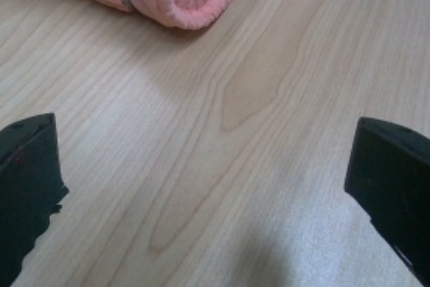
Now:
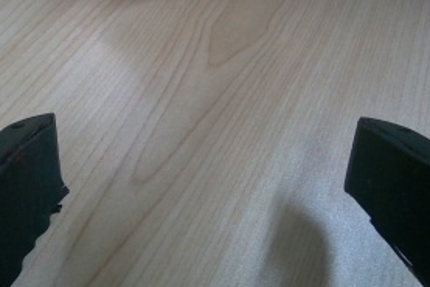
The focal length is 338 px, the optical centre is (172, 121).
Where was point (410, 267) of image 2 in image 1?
on the gripper
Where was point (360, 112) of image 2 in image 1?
hidden
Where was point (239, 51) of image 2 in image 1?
[251, 116]
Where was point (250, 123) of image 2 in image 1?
[263, 191]
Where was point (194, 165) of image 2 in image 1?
[209, 233]
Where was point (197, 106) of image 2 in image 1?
[212, 171]
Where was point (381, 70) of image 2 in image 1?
hidden
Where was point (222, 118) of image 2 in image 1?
[236, 185]
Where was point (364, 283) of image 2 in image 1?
out of view
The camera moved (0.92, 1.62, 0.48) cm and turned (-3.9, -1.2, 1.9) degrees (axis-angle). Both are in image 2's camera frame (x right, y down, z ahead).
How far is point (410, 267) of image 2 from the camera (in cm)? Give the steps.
Same point in image 1: it moves with the camera, so can't triangulate
Depth ≈ 7.2 cm
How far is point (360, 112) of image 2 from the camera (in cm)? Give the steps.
Same point in image 1: hidden, so can't triangulate
Depth ≈ 13.0 cm
